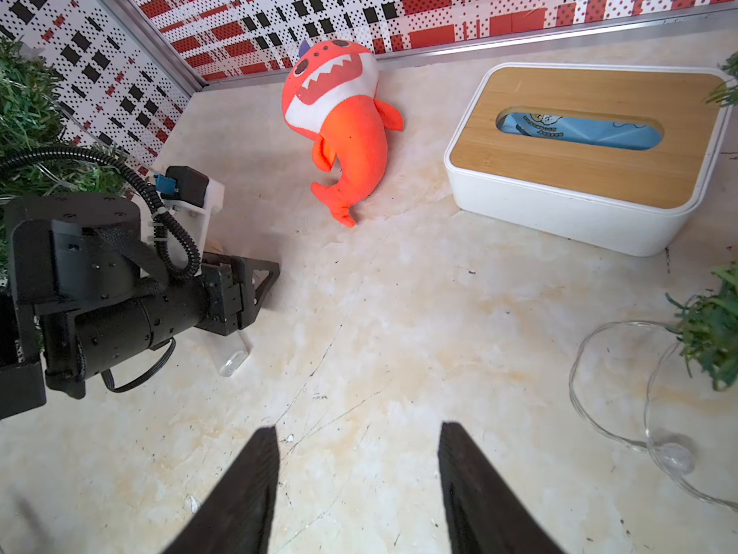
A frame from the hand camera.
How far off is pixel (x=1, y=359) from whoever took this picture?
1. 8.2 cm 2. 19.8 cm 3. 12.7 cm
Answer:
2
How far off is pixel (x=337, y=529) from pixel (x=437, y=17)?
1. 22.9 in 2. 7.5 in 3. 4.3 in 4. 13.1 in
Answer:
1
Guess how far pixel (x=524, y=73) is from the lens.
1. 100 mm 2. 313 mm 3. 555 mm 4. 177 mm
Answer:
2
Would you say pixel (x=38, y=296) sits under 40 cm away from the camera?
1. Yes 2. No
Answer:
1
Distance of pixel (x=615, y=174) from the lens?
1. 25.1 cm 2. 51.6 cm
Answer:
1
